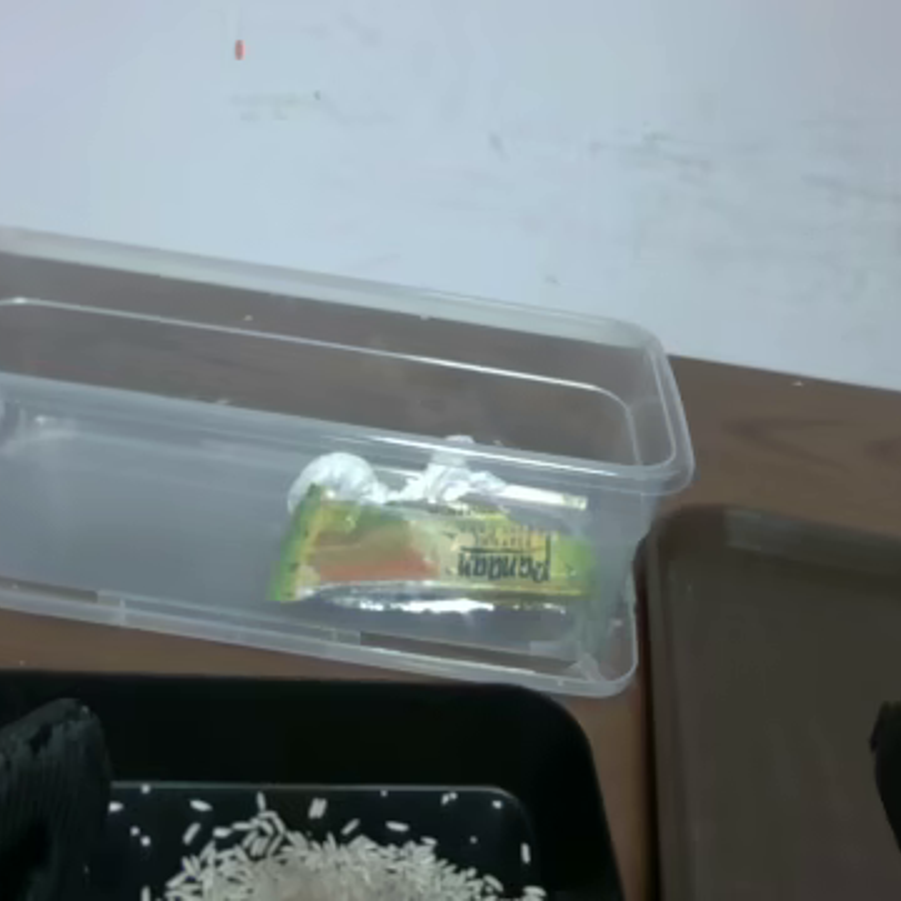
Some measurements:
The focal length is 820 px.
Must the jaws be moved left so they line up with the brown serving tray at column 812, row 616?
No.

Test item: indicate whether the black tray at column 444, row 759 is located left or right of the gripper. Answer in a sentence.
From the hand's current position, the black tray at column 444, row 759 is to the left.

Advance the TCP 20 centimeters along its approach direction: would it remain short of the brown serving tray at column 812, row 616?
Yes.

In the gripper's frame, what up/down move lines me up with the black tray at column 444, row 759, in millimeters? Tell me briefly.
It's 140 millimeters down.

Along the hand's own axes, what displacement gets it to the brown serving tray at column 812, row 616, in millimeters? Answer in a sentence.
The gripper should go 152 millimeters to the right, 163 millimeters down and 236 millimeters forward.

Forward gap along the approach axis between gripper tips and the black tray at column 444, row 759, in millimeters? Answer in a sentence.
Depth-wise, along the approach, the black tray at column 444, row 759 lies in front of the fingers by 128 millimeters.

